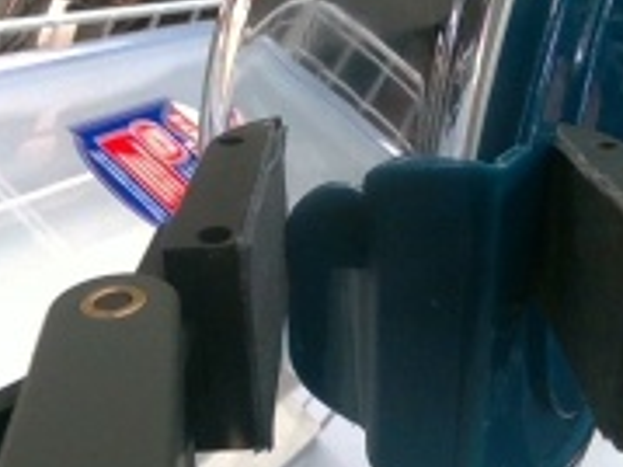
### Checking: how far is the surface at (266, 336) from my camera right now? Reply in plain English.
The range from the camera to the surface at (266, 336) is 9.2 centimetres.

### Work out how much farther the surface at (321, 85) lies from the camera than the surface at (509, 364) does. Reply in plain English.
Compared with the surface at (509, 364), the surface at (321, 85) is farther from the lens by 2.6 centimetres.

### Distance of the surface at (419, 294) from the lens? Reply in plain English.
In this image, the depth of the surface at (419, 294) is roughly 10.7 centimetres.

### How far does the surface at (589, 381) lie from the point of view of this shot? Reply in plain English.
From the lens, the surface at (589, 381) is about 9.2 centimetres away.

### does the surface at (415, 193) exceed 4.2 centimetres in distance from the camera
Yes

### Length of the straight line joining the surface at (321, 85) and the surface at (419, 294)? Reply in plain English.
distance from the surface at (321, 85) to the surface at (419, 294) is roughly 5.4 centimetres

### How far is the surface at (415, 193) located from the surface at (509, 364)? Reply in plain English.
Taking depth into account, the surface at (415, 193) and the surface at (509, 364) are 3.5 centimetres apart.

### How far is the surface at (433, 287) away from the surface at (589, 381)? Reply in plain English.
A straight line from the surface at (433, 287) to the surface at (589, 381) would be 2.4 centimetres long.

